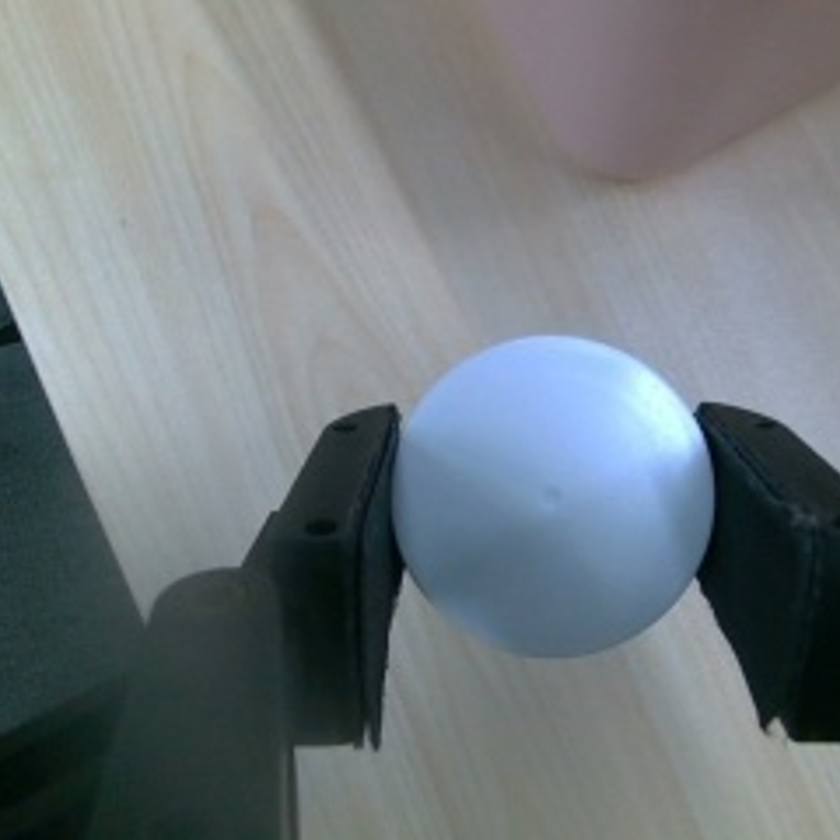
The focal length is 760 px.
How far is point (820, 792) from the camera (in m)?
0.19
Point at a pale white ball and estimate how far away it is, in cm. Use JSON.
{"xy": [554, 463], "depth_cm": 8.8}
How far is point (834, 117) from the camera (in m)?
0.18
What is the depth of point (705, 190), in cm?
18.5
